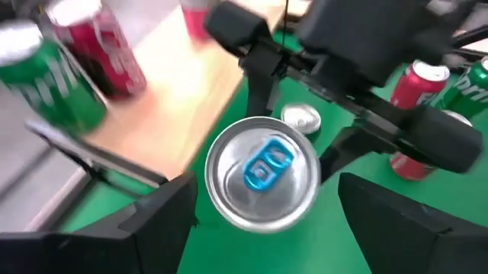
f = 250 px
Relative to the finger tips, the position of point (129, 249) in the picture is lower.
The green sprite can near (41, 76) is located 0.257 metres from the end effector's fingertips.
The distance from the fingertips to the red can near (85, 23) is 0.268 metres.
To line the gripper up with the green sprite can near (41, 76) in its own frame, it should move 0.209 metres to the left and 0.032 metres up.
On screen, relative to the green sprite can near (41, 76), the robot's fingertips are lower.
